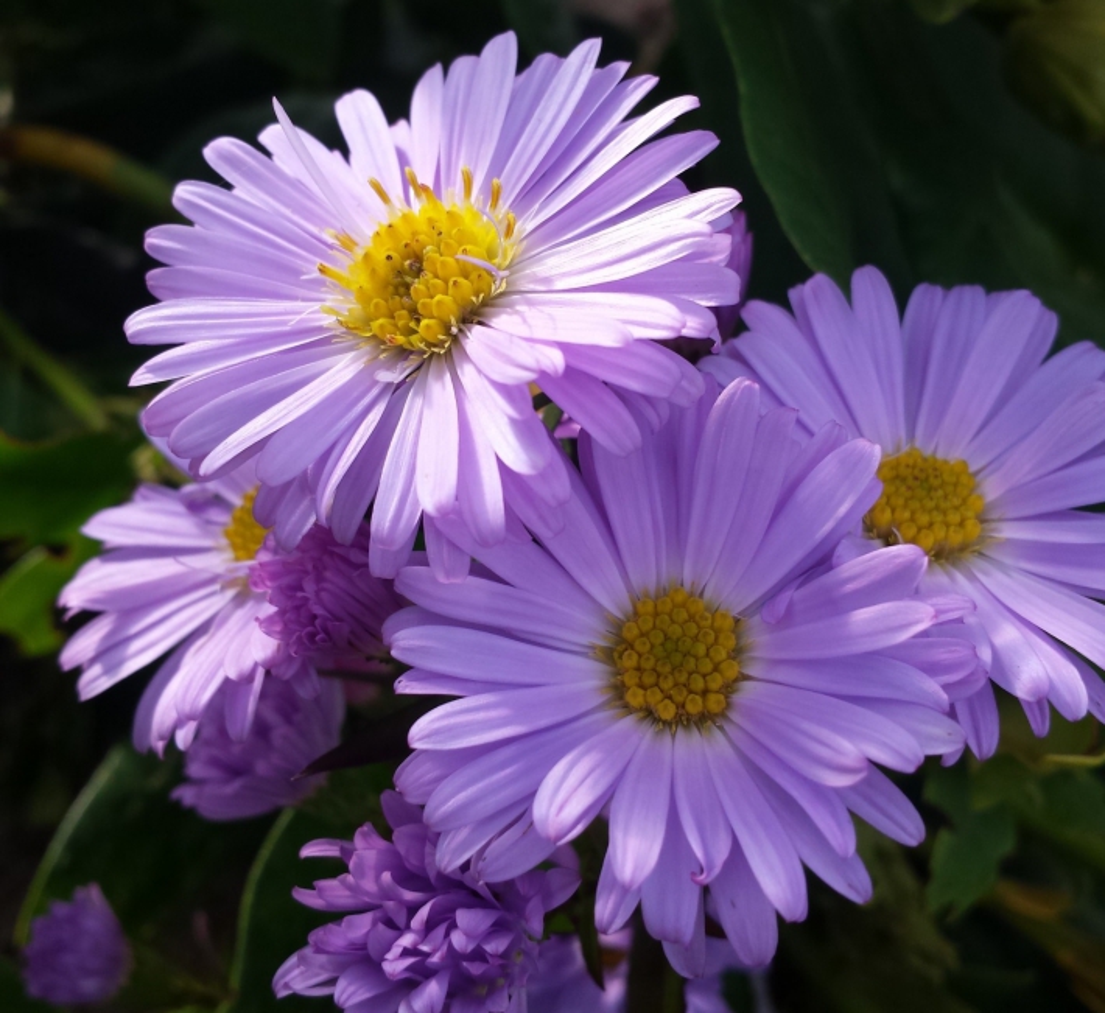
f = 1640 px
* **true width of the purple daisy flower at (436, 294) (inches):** 1.4
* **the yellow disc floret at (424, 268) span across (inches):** 0.5
